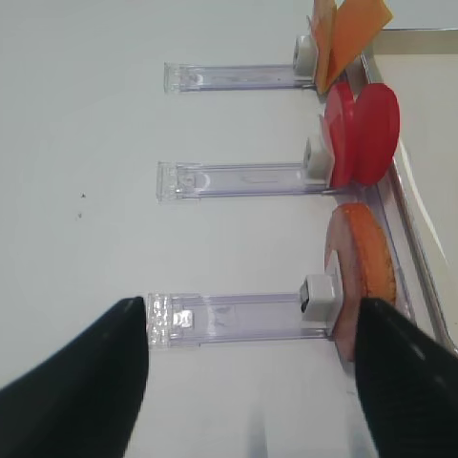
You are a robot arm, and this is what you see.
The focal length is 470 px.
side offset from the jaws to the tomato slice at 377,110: right: 9.8 cm
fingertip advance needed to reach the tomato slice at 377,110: 24.8 cm
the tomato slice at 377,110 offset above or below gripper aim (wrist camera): up: 1.0 cm
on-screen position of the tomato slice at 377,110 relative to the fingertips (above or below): above
